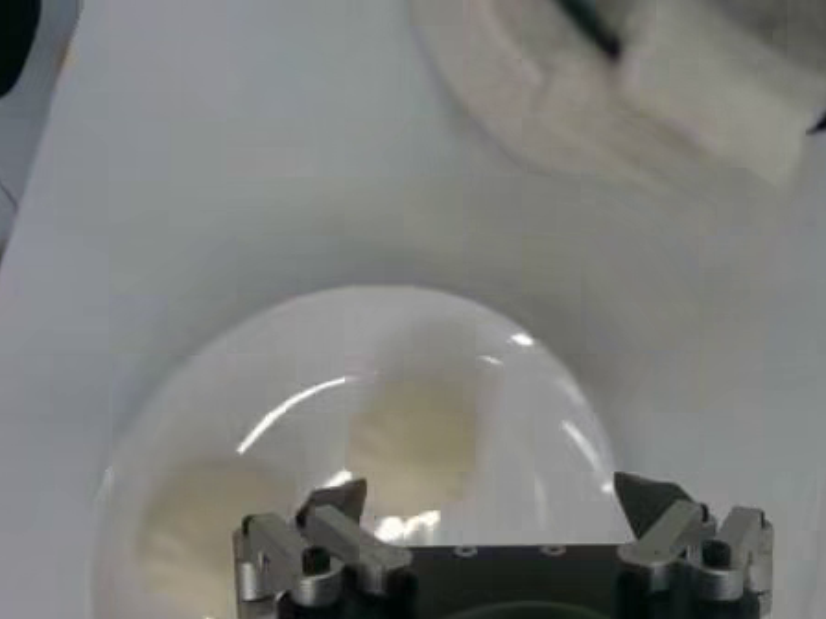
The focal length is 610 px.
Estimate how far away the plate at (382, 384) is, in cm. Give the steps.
True size ≈ 28.5 cm
Edges: (95, 553), (573, 378)
Size in pixels = √((573 − 95)² + (553 − 378)²) = 509 px
Distance from the camera = focal length × true size ÷ size in pixels = 610 × 28.5 ÷ 509 = 34.2 cm
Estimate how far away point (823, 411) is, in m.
0.47
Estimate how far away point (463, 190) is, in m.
0.39
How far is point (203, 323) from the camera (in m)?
0.34
